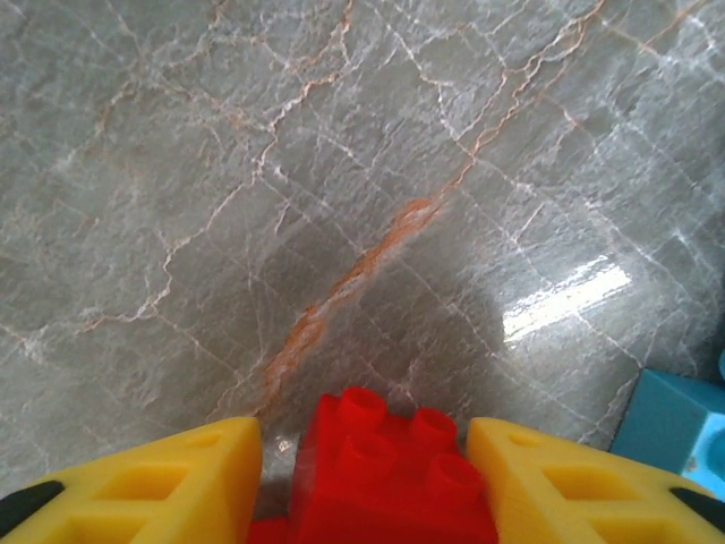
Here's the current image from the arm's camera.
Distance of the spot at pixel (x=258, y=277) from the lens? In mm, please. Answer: ~91 millimetres
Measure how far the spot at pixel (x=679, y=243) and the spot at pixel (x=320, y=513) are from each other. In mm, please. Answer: ~91 millimetres
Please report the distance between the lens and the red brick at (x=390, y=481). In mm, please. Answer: ~78 millimetres
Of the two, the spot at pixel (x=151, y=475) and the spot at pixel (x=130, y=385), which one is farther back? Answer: the spot at pixel (x=130, y=385)
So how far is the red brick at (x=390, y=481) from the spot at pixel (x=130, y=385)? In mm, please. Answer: ~59 millimetres
